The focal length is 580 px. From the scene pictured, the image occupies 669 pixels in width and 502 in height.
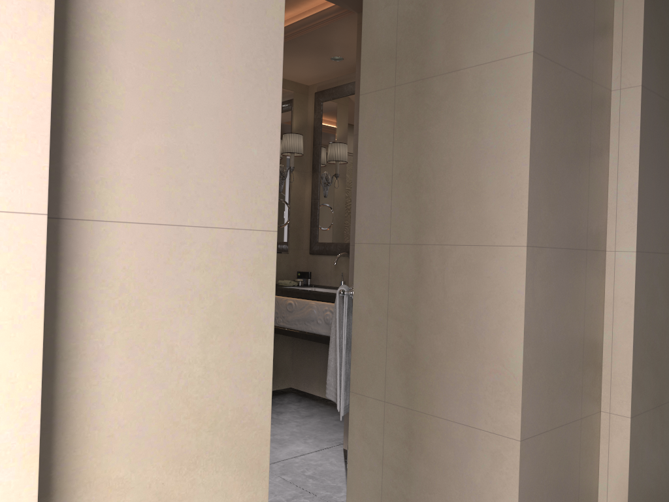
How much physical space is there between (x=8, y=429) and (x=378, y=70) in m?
2.00

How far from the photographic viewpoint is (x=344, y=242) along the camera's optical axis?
4413 mm

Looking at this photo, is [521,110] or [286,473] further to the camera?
[286,473]

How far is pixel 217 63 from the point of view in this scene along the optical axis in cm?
111

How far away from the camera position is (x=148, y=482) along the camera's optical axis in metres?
1.03

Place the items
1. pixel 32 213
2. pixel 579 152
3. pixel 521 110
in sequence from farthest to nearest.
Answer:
1. pixel 579 152
2. pixel 521 110
3. pixel 32 213

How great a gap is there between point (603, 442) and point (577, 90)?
136cm

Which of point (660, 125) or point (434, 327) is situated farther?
point (660, 125)

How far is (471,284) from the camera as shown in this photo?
204 centimetres

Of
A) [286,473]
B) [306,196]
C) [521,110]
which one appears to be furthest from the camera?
[306,196]

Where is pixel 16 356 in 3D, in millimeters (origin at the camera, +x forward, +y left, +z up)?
(781, 430, -142)

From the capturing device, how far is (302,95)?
477cm

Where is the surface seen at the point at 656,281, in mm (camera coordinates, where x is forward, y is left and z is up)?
(2352, -1306, -123)

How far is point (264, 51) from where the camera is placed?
1177mm

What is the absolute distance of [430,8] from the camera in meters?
2.20

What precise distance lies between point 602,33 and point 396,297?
128 cm

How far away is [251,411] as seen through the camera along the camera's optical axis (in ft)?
3.85

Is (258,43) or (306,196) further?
(306,196)

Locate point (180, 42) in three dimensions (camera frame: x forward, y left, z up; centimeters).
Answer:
(105, 28, 38)

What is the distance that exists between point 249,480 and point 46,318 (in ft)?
1.73

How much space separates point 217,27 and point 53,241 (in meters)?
0.50

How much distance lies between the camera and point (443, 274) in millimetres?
2125

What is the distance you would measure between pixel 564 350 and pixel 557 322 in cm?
12
